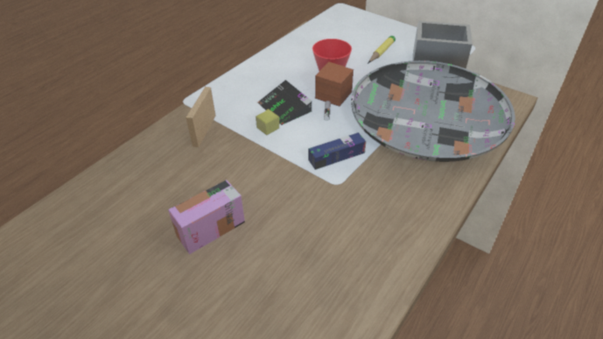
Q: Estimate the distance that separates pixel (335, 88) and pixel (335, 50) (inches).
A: 5.3
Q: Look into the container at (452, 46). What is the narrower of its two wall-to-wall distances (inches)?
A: 2.4
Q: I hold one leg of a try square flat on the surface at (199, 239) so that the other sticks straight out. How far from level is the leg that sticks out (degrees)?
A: 0
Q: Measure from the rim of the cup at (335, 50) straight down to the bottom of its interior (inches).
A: 1.8
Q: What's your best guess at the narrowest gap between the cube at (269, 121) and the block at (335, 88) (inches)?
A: 4.0
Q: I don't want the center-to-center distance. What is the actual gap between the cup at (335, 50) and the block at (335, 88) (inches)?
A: 0.2
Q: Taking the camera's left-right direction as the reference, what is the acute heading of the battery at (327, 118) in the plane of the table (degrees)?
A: 85
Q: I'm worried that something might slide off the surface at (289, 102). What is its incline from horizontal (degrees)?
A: 21
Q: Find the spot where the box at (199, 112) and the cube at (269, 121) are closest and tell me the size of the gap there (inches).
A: 3.1
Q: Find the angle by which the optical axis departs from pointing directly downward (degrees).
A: 45
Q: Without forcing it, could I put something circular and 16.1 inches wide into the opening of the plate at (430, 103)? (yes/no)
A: no
